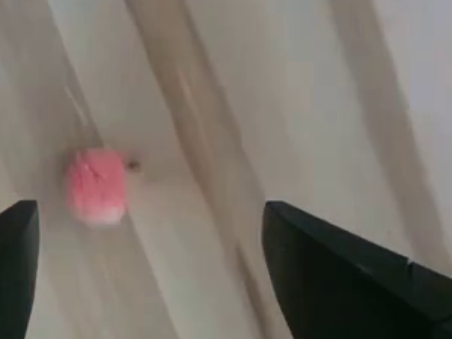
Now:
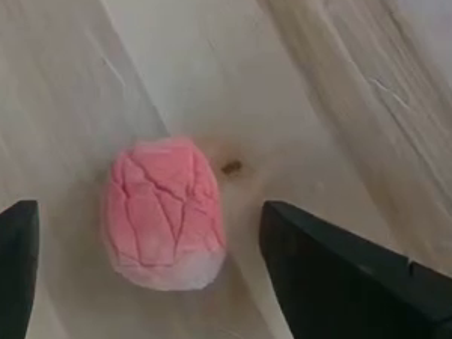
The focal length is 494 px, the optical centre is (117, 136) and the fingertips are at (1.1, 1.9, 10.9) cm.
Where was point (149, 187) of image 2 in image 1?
[91, 175]
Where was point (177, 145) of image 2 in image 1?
[107, 153]
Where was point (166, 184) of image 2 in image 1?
[100, 173]
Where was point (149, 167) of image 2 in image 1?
[92, 164]
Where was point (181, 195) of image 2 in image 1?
[107, 179]
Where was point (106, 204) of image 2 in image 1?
[70, 182]
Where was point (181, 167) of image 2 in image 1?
[108, 165]
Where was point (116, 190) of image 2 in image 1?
[75, 176]
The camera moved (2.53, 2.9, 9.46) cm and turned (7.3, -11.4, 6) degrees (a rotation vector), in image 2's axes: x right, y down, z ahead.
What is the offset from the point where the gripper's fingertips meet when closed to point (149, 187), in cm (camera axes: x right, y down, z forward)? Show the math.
Match in image 1: (91, 175)
Lens distortion: small
With the camera's turn undone = (91, 175) rotated by (-7.3, 11.4, -6) degrees = (198, 238)
Parallax in y = 238 - 187 = 51 px
Pixels from centre = 238 - 136 = 102 px
Depth = (focal length * move down - pixels from centre * move ahead) / parallax = (494 * 2.9 - 102 * 9.46) / 51 = (1432.6 - 964.92) / 51 = 467.68 / 51 = 9.2 cm
Right of the camera = (x - centre x) * depth / focal length = (149 - 117) * 9.2 / 494 = 0.6 cm
Down from the camera = (y - centre y) * depth / focal length = (187 - 136) * 9.2 / 494 = 0.9 cm
From the fingertips = (right, down, depth) - fingertips = (0.6, 0.9, 9.2) - (1.1, 1.9, 10.9) = (-0.5, -1.0, -1.7) cm
Would the fingertips close on that exact spot? maybe
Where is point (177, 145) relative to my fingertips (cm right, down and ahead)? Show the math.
Match in image 1: (107, 153)
Lens distortion: small
With the camera's turn undone = (107, 153) rotated by (-7.3, 11.4, -6) degrees = (212, 213)
Parallax in y = 213 - 145 = 68 px
Pixels from centre = 213 - 136 = 77 px
Depth = (focal length * move down - pixels from centre * move ahead) / parallax = (494 * 2.9 - 77 * 9.46) / 68 = (1432.6 - 728.42) / 68 = 704.18 / 68 = 10.4 cm
Right of the camera = (x - centre x) * depth / focal length = (177 - 117) * 10.4 / 494 = 1.3 cm
Down from the camera = (y - centre y) * depth / focal length = (145 - 136) * 10.4 / 494 = 0.2 cm
From the fingertips = (right, down, depth) - fingertips = (1.3, 0.2, 10.4) - (1.1, 1.9, 10.9) = (0.2, -1.7, -0.5) cm
Would the fingertips close on that exact spot? maybe
